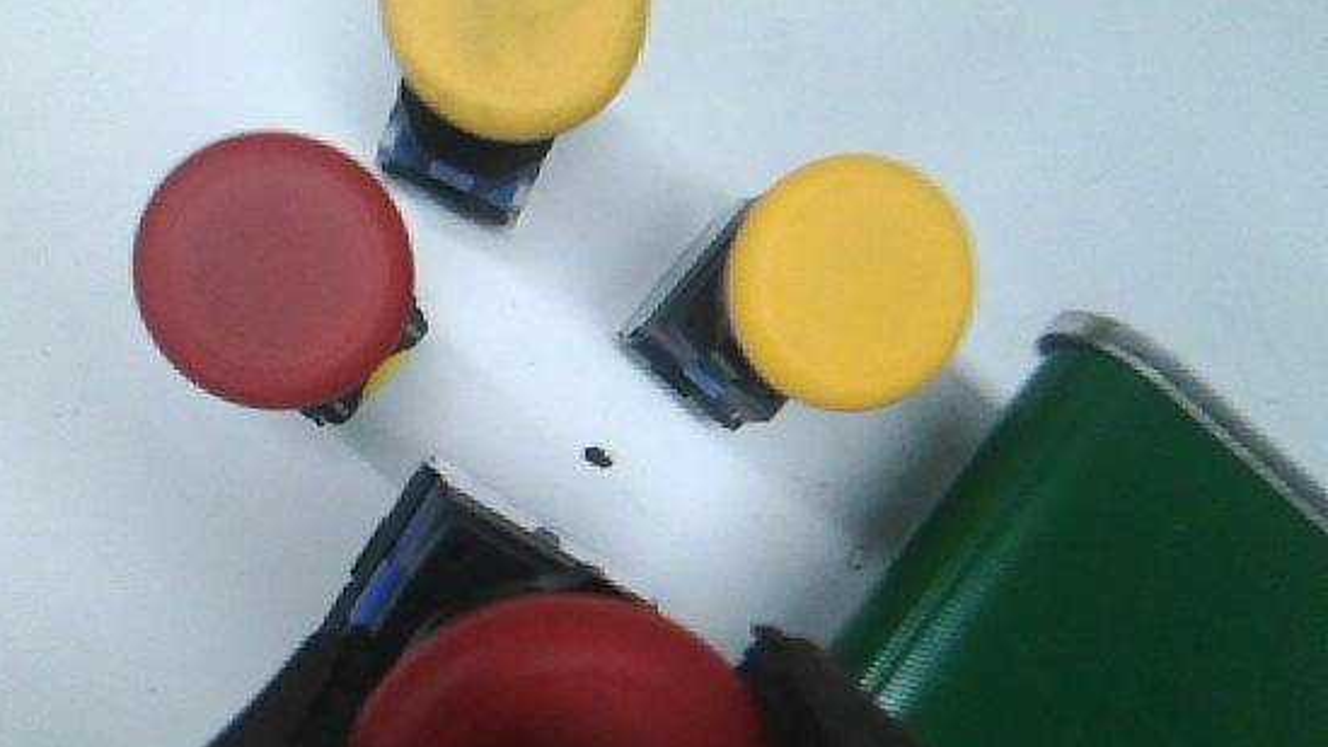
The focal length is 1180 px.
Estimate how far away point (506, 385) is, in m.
0.25
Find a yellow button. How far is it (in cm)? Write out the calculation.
Location: (514, 15)
Edges: (388, 29), (644, 29)
Size in the image = 644 - 388 = 256 px
True size: about 3.7 cm
Distance from the camera = focal length * true size / size in the image = 1180 * 3.7 / 256 = 17.1 cm
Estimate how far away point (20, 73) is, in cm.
23.0
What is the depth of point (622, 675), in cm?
10.3
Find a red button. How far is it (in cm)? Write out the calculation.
Location: (272, 245)
Edges: (136, 270), (412, 270)
Size in the image = 412 - 136 = 276 px
True size: about 3.8 cm
Distance from the camera = focal length * true size / size in the image = 1180 * 3.8 / 276 = 16.2 cm
